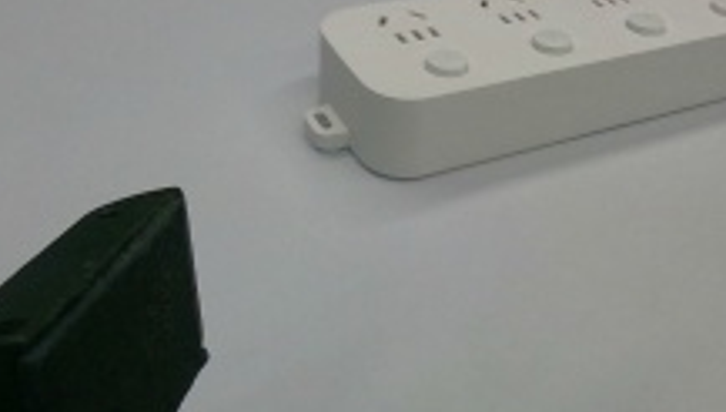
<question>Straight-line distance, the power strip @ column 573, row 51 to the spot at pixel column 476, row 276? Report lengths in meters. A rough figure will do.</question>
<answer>~0.09 metres.</answer>
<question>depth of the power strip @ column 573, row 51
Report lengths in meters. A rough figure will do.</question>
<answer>~0.25 metres.</answer>
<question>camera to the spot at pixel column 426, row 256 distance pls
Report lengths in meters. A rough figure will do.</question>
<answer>~0.22 metres.</answer>
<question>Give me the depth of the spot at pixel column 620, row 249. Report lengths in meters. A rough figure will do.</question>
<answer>~0.22 metres.</answer>
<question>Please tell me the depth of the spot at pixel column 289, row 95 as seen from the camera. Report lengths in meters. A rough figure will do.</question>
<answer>~0.29 metres.</answer>
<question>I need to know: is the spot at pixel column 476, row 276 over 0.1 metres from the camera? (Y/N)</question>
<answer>Y.</answer>
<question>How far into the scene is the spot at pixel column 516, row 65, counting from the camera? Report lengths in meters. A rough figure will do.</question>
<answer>~0.25 metres.</answer>
